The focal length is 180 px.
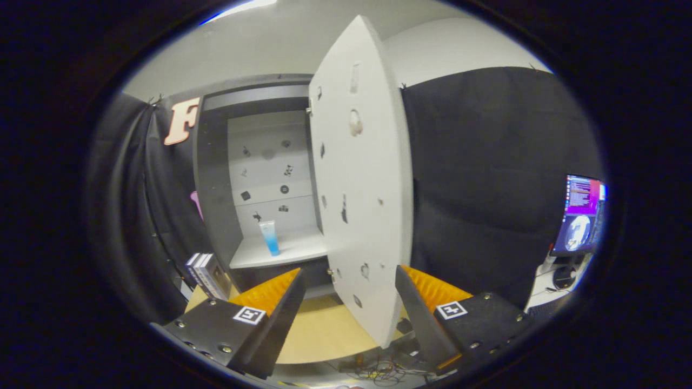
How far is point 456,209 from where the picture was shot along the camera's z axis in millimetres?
918

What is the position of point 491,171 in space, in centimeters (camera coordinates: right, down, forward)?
(72.7, -17.6, 68.2)

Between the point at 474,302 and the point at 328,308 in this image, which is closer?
the point at 474,302

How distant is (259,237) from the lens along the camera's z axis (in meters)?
0.71

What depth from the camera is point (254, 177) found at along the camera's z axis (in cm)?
70.4

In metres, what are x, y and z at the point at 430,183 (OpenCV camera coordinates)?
(0.523, -0.131, 1.066)

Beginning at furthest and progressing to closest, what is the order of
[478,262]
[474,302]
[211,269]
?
[478,262]
[211,269]
[474,302]

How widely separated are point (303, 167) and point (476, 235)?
1010 mm

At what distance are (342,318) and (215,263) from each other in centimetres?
64.3

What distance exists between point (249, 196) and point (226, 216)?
0.582 feet

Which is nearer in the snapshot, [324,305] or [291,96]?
[291,96]

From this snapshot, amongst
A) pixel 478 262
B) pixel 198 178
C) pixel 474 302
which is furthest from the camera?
pixel 478 262

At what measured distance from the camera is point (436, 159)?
992mm

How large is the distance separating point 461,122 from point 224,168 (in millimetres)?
1216

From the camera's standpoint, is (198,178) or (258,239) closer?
(198,178)

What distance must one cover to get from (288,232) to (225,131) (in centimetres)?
61.4

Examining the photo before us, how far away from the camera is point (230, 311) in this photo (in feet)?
0.21

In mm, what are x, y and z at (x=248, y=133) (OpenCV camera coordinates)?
(-460, -359, 662)

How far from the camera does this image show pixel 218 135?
515 millimetres

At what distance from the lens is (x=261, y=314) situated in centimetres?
6.9

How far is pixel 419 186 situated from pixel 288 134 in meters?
0.90

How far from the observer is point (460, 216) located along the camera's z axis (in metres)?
0.90

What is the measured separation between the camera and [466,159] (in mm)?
807
